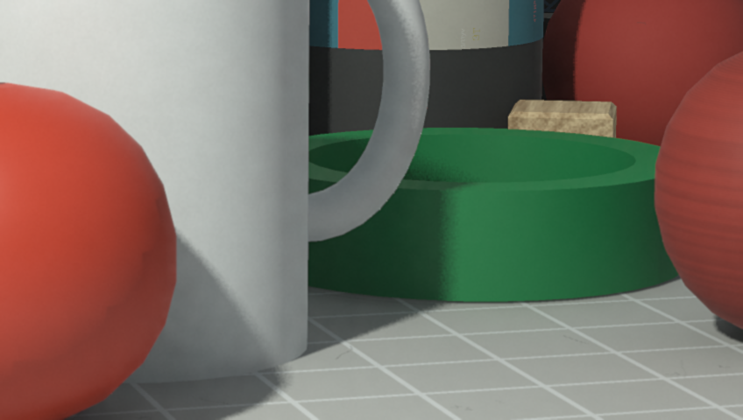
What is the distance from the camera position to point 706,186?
0.580 metres

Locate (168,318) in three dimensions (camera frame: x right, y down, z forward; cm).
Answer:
(-3.8, 2.0, 56.1)

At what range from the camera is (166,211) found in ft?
1.705

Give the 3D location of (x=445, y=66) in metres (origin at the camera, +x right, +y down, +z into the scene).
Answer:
(0.019, -0.037, 0.762)

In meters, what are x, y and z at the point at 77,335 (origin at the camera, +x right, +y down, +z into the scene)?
(-0.049, 0.021, 0.500)

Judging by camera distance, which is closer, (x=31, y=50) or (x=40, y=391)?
(x=40, y=391)

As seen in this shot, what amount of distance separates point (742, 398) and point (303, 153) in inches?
3.87

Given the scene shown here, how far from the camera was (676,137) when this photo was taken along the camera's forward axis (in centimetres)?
59.2

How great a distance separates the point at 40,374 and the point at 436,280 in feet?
0.514

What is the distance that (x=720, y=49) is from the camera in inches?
31.78

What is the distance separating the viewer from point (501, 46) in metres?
0.770

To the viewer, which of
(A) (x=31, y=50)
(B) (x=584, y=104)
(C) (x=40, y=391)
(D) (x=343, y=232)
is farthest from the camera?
(B) (x=584, y=104)

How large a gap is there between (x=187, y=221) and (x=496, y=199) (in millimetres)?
99

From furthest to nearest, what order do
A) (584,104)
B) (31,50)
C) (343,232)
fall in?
1. (584,104)
2. (343,232)
3. (31,50)

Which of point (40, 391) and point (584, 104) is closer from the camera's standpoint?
point (40, 391)

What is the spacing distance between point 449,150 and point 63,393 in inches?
9.17

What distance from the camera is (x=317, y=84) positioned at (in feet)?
2.520

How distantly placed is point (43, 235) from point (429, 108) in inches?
11.00

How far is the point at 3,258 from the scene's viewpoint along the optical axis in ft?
1.614

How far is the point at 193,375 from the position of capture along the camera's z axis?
0.564 m

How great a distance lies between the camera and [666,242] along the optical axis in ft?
1.964

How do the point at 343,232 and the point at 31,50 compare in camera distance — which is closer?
the point at 31,50

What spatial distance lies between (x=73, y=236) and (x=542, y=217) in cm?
16.7
